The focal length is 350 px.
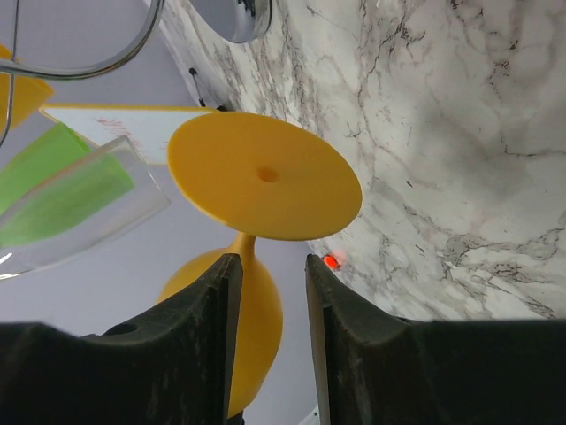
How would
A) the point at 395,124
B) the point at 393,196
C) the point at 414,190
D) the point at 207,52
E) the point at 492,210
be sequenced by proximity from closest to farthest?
the point at 492,210 → the point at 395,124 → the point at 414,190 → the point at 393,196 → the point at 207,52

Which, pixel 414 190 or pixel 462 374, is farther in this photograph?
pixel 414 190

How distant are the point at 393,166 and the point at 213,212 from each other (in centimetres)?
16.3

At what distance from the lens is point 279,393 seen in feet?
2.766

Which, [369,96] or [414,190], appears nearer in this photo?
[369,96]

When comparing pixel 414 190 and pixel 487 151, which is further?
pixel 414 190

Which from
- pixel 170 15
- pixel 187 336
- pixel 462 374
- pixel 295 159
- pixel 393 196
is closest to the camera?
pixel 462 374

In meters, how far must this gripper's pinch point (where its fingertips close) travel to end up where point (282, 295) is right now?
0.768

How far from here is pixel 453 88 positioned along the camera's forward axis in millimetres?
145

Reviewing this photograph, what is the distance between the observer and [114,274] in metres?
0.912

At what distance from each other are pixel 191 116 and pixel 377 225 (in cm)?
36.1

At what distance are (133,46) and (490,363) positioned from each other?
29.3 cm

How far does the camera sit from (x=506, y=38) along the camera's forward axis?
0.112 meters

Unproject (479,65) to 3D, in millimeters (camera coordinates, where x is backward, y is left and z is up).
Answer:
(-127, -72, 55)

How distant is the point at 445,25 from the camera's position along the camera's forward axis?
0.128m

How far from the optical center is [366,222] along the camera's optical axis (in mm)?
362

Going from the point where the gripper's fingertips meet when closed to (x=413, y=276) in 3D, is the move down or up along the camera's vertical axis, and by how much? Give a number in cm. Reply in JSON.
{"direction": "down", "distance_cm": 4.2}

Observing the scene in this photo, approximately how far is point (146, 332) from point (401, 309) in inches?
18.31

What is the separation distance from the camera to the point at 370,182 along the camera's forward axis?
0.932ft

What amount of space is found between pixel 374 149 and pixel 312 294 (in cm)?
15.7

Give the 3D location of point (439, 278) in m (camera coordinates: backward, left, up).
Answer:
(-0.290, -0.130, -0.053)

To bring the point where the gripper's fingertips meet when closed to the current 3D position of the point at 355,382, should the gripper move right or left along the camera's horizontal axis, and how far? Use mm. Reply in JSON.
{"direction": "right", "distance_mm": 17}

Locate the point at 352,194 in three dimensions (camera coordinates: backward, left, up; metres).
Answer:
(-0.133, -0.026, 0.008)

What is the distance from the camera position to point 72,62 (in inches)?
25.55

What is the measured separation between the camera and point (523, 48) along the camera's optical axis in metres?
0.109

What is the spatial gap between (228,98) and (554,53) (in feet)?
1.641

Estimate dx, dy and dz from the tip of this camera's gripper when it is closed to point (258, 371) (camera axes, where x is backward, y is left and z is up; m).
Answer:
(-0.034, 0.009, -0.063)
